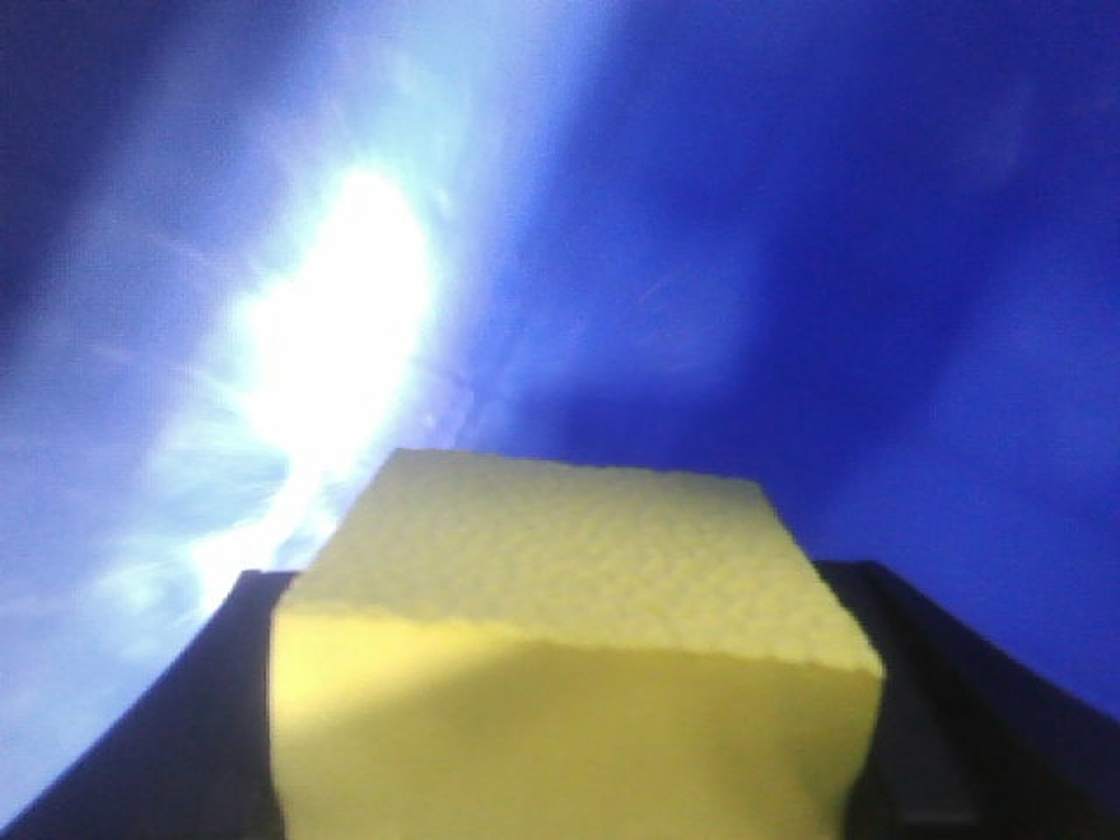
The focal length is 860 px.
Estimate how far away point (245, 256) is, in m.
0.192
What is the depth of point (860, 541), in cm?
19.5
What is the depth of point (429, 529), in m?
0.093
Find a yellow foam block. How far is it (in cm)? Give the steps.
Position in the image: (527, 648)
Edges: (273, 645), (868, 645)
Size in the image = 868 - 273 = 595 px
True size: about 5.2 cm
Distance = focal length * true size / size in the image = 860 * 5.2 / 595 = 7.5 cm
